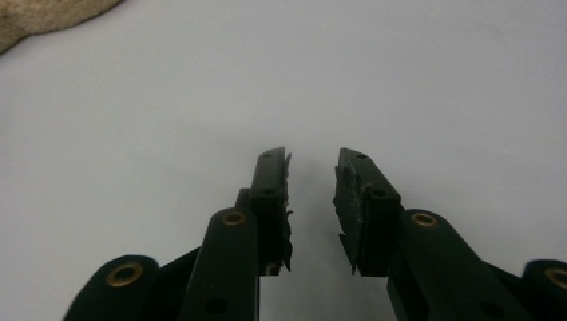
Q: What's the spatial distance between the garment at pixel <40, 16> and the surface at <104, 103> in mm?
A: about 100 millimeters
Q: Could you check which is nearer to the camera, the surface at <154, 213> or the garment at pixel <40, 16>?
A: the surface at <154, 213>
Q: Give the depth of the surface at <265, 137> relative to the camera. In mm, please.
A: about 161 millimeters
Q: What distance separates the surface at <154, 213> from the surface at <36, 286> in mm?
A: about 56 millimeters
Q: What's the distance to the surface at <36, 286> from the camera position in mm?
A: about 126 millimeters
Q: Report the depth value at the surface at <248, 83>. In mm, please.
A: about 183 millimeters
Q: What's the z-distance of the surface at <153, 143> from the camera in mm?
A: about 162 millimeters
